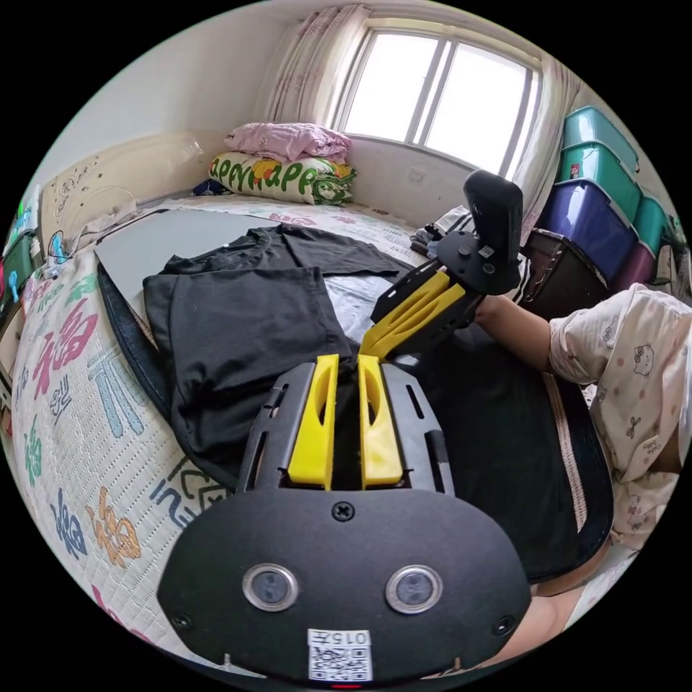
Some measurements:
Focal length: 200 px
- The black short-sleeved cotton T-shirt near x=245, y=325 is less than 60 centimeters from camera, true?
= Yes.
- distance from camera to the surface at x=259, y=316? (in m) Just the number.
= 0.271
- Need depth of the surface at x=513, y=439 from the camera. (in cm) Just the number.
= 22.9
